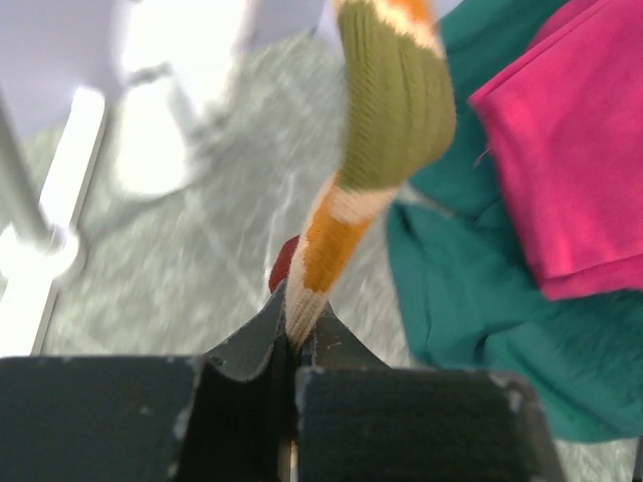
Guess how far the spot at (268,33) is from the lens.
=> 587 millimeters
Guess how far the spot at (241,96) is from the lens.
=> 521 millimeters
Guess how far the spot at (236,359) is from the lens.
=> 76 millimeters
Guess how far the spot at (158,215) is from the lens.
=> 397 millimeters
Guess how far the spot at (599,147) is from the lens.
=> 335 millimeters
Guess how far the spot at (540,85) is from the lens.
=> 381 millimeters
